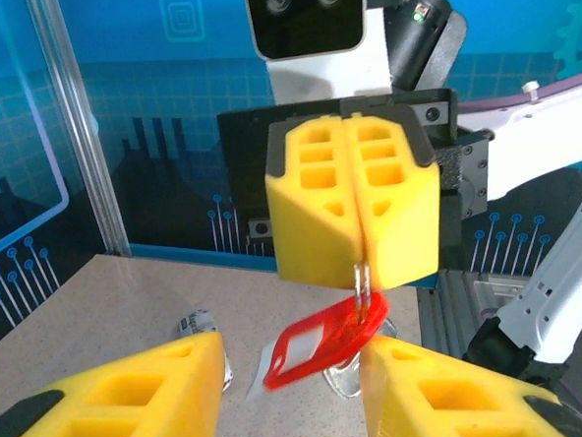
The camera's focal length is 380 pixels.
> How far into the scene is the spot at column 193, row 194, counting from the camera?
It's 81.3 centimeters away.
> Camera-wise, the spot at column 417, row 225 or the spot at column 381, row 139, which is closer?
the spot at column 417, row 225
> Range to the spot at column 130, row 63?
Close to 69.8 centimeters.
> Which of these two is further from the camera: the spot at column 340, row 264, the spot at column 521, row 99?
The spot at column 521, row 99 is further away.
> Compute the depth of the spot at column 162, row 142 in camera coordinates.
About 76.6 centimeters from the camera.
